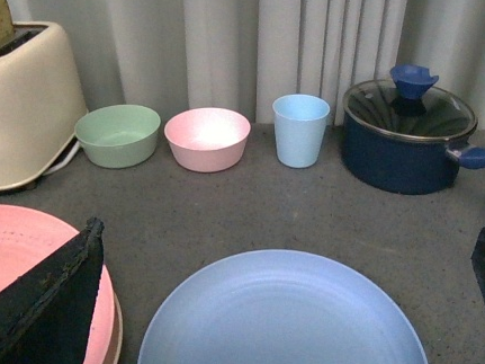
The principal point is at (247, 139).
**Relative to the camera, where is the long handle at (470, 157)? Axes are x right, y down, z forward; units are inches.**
(10.0, 0.8, 20.0)

